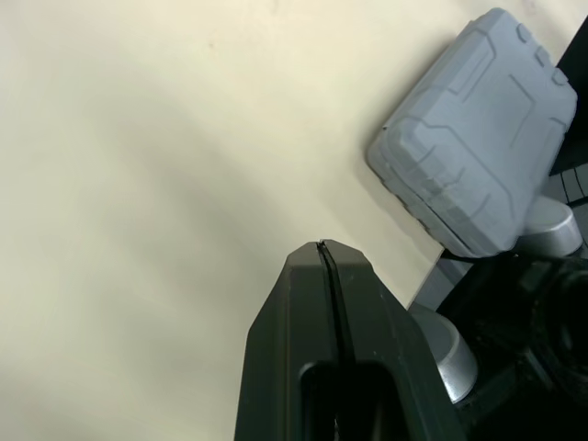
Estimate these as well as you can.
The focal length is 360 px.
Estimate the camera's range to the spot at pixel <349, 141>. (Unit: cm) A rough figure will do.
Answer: The spot at pixel <349, 141> sits 25 cm from the camera.
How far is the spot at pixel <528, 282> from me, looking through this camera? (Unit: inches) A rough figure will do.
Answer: Along the camera's viewing axis, the spot at pixel <528, 282> is 14 in out.
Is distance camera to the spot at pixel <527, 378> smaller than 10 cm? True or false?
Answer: false
